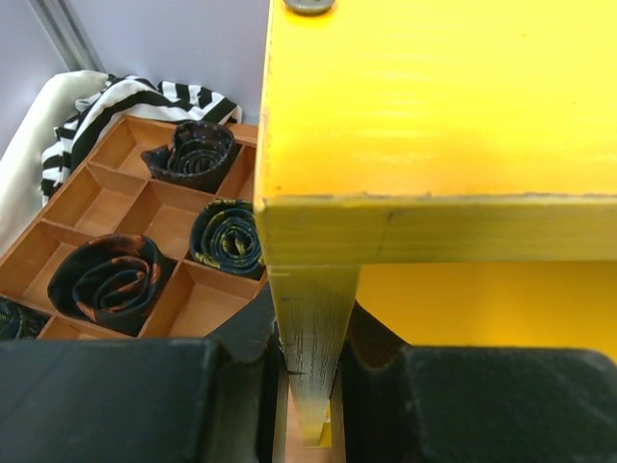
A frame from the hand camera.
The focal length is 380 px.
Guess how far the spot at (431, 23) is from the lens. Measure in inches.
2.6

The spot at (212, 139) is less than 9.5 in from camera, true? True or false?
False

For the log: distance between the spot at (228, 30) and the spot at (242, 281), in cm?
32.8

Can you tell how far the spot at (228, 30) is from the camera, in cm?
47.6

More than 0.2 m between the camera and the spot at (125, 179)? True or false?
True

